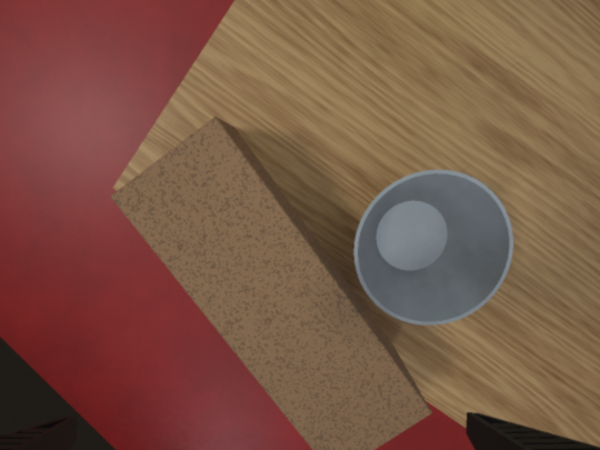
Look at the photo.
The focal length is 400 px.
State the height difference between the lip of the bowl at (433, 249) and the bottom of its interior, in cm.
about 5.2 cm
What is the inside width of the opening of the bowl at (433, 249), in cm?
about 11.5 cm
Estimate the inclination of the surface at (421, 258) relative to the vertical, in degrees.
about 90 deg
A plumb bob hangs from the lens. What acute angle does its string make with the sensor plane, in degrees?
about 80 deg
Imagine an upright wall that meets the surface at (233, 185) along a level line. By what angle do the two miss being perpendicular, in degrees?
about 0 deg
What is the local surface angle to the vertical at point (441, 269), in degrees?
about 28 deg
